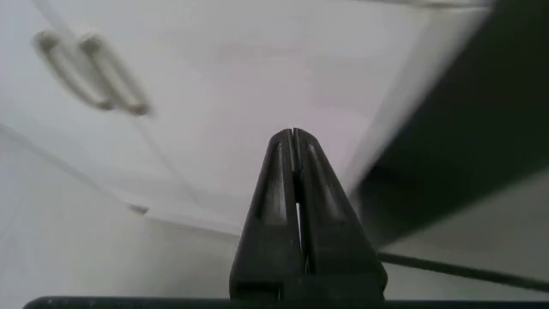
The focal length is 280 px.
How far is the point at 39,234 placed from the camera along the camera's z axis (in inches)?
33.82

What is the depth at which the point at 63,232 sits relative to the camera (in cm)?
86.0

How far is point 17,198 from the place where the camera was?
3.027ft

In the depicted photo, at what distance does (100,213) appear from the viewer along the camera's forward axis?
34.77 inches

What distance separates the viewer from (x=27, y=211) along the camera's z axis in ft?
2.950

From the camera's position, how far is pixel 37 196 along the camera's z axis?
922 millimetres

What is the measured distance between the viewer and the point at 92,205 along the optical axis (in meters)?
0.897

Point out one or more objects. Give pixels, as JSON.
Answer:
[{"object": "handles", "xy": [104, 69]}]
